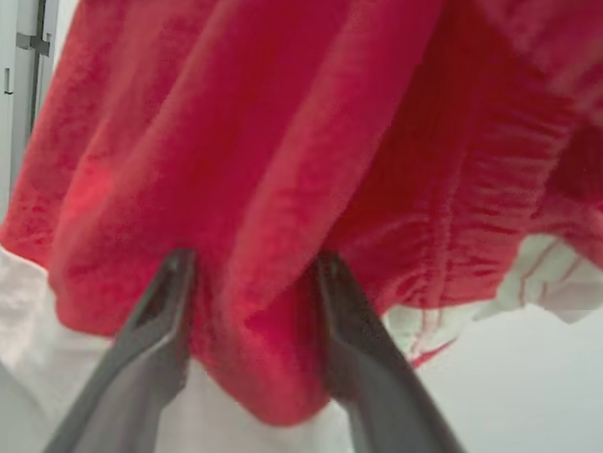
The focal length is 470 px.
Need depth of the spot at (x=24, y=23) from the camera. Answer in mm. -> 631 mm
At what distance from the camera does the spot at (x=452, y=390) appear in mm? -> 650 mm
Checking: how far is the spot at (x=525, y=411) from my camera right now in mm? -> 630 mm
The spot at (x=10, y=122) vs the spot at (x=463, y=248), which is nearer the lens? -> the spot at (x=463, y=248)
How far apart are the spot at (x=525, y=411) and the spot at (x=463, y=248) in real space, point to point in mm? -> 623 mm
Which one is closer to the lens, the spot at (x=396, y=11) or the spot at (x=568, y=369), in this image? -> the spot at (x=396, y=11)
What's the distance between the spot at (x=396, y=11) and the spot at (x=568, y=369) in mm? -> 634 mm
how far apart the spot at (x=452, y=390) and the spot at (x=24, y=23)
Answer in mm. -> 789 mm
